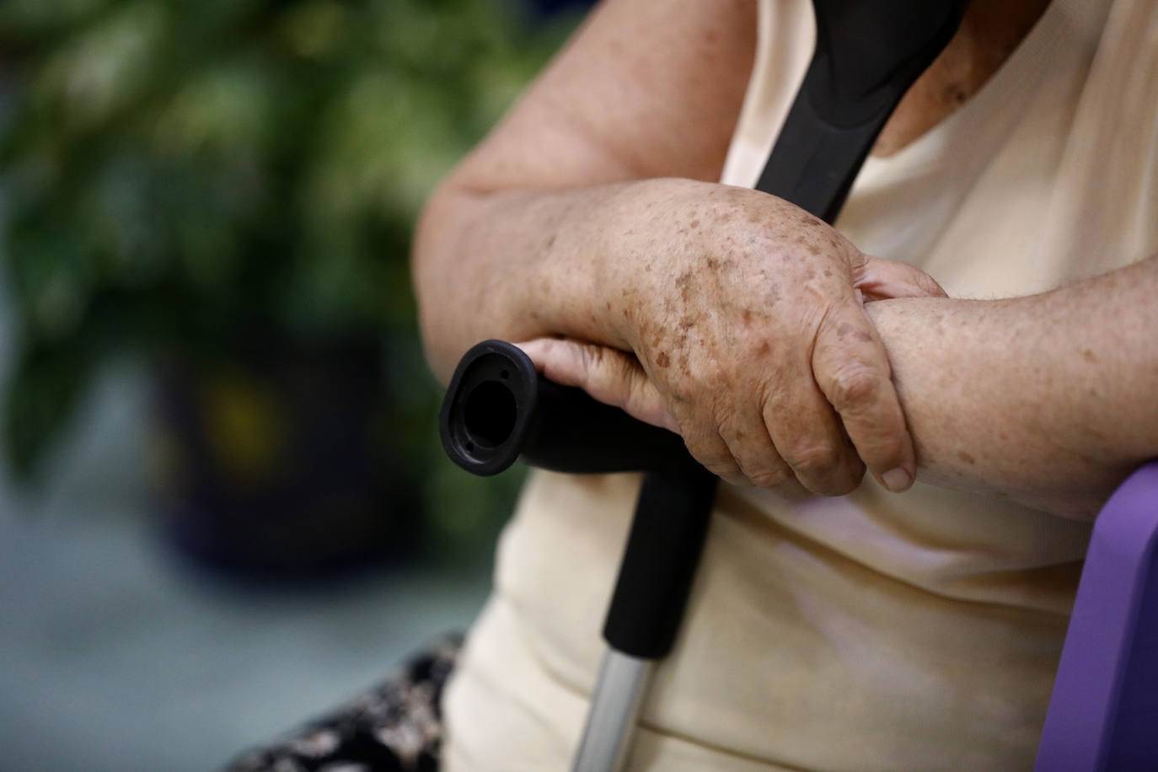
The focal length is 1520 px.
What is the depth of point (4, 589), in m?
1.478
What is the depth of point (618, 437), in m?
0.533
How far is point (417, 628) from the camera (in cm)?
143.7
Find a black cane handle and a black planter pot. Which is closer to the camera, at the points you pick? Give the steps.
Black cane handle: pixel (544, 421), depth ≈ 50.8 cm
Black planter pot: pixel (284, 463), depth ≈ 140.2 cm
Compare the depths: 50.8 < 140.2
Answer: black cane handle
